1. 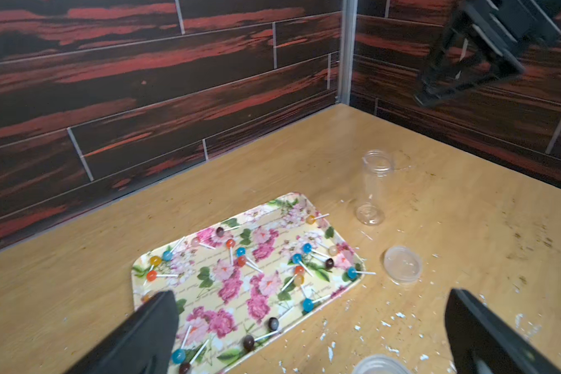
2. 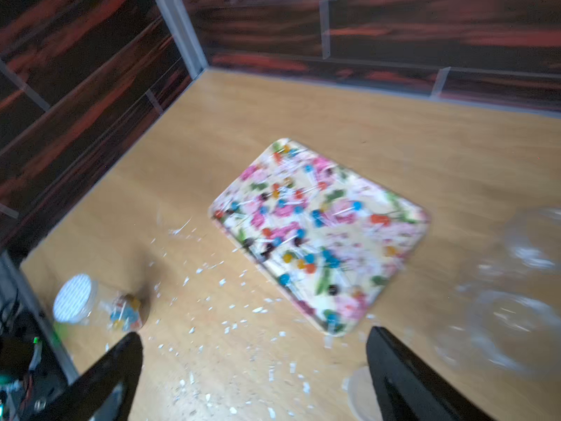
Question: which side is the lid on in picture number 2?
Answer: Left.

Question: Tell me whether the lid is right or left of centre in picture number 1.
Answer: Right.

